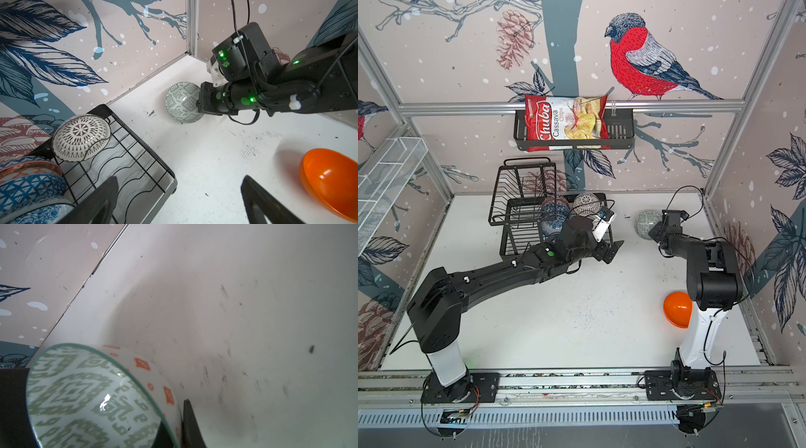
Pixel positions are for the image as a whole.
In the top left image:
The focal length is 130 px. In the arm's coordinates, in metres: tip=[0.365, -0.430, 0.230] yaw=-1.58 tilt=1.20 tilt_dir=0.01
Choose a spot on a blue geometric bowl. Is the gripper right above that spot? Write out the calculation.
Blue geometric bowl: pixel (32, 187)
Spot straight below the gripper: (184, 213)
Offset right in the image: about -0.252 m
Offset up in the image: about 0.029 m
Image right, in the arm's axes = (cos(yaw), sin(yaw)) = (cos(-1.58), sin(-1.58)) = (-0.009, -1.000)
Image up, in the arm's axes = (-sin(yaw), cos(yaw)) = (1.000, -0.009)
Move = offset right * image right + offset up * image up = -0.252 * (-0.009, -1.000) + 0.029 * (1.000, -0.009) = (0.031, 0.252) m
Goal = tip + move = (0.365, -0.430) + (0.031, 0.252) = (0.396, -0.178) m
Distance to move = sqrt(0.031^2 + 0.252^2) = 0.254 m
Lined up (within 0.02 m)? 0.254 >= 0.02, so no
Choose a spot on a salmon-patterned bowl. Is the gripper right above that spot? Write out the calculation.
Salmon-patterned bowl: pixel (32, 170)
Spot straight below the gripper: (184, 213)
Offset right in the image: about -0.270 m
Offset up in the image: about 0.054 m
Image right, in the arm's axes = (cos(yaw), sin(yaw)) = (cos(-1.58), sin(-1.58)) = (-0.009, -1.000)
Image up, in the arm's axes = (-sin(yaw), cos(yaw)) = (1.000, -0.009)
Move = offset right * image right + offset up * image up = -0.270 * (-0.009, -1.000) + 0.054 * (1.000, -0.009) = (0.056, 0.270) m
Goal = tip + move = (0.365, -0.430) + (0.056, 0.270) = (0.421, -0.160) m
Distance to move = sqrt(0.056^2 + 0.270^2) = 0.276 m
Lined up (within 0.02 m)? 0.276 >= 0.02, so no
